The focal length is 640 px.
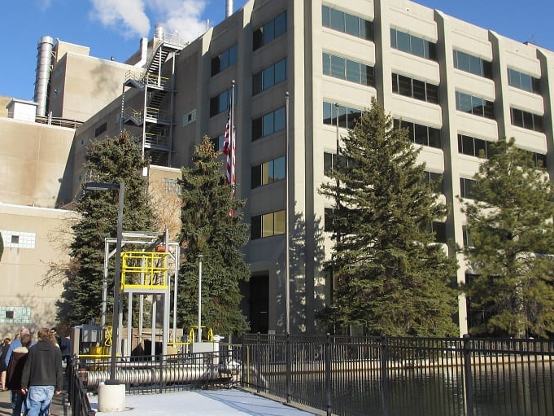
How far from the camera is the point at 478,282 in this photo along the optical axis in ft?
126

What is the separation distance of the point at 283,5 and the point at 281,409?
34.0 m

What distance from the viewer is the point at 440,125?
155 feet

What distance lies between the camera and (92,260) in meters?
34.8

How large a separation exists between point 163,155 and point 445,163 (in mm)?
23304

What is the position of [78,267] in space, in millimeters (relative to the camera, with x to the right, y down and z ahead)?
(-11653, 3477, 37204)

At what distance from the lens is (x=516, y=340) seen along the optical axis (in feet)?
28.3

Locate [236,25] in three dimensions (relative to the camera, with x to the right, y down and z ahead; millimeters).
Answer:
(-3031, -13576, 46843)

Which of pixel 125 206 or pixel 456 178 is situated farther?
pixel 456 178

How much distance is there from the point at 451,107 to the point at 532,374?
4080 cm

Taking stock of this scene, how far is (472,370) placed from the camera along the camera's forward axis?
9522 mm

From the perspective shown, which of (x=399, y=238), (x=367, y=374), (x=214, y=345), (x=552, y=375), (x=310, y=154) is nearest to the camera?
(x=552, y=375)

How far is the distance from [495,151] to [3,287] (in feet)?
105

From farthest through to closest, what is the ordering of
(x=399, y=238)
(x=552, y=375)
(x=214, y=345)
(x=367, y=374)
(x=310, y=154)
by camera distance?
(x=310, y=154), (x=399, y=238), (x=214, y=345), (x=367, y=374), (x=552, y=375)

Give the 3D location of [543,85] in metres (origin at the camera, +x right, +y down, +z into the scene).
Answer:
(23.28, -10.74, 55.56)

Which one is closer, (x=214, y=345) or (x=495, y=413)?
(x=495, y=413)

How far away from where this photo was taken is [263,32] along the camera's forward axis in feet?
147

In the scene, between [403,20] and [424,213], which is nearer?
[424,213]

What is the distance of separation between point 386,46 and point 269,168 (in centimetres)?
1217

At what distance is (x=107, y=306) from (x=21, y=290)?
7.75 m

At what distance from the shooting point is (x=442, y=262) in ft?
112

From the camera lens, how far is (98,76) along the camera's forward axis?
247ft

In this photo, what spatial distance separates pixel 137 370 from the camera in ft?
61.8
